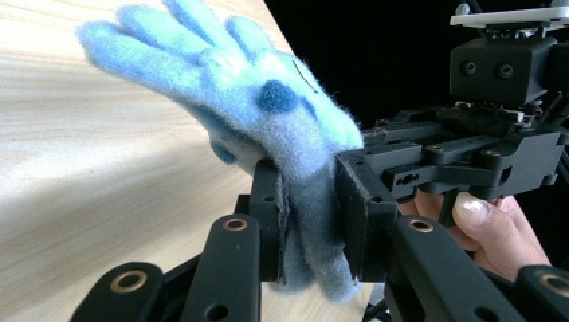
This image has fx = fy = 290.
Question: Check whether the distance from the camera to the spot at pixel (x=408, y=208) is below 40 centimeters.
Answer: Yes

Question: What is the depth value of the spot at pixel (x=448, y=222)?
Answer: That's 15.9 centimeters.

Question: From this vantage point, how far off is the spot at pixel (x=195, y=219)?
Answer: Roughly 21.3 centimeters.

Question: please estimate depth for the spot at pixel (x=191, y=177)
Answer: Estimated at 22.6 centimeters.

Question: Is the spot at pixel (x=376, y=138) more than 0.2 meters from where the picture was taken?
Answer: No

